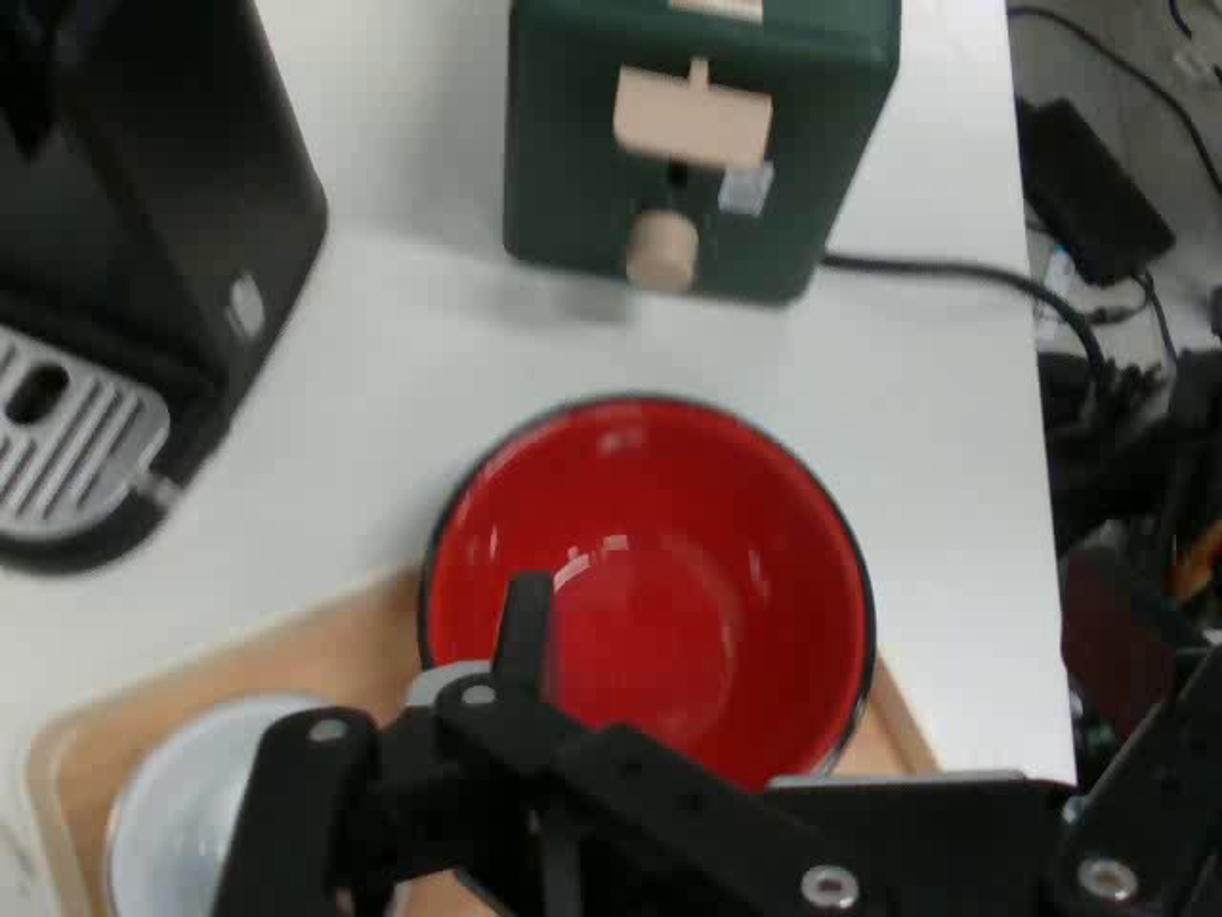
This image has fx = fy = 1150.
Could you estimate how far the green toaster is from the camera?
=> 368 millimetres.
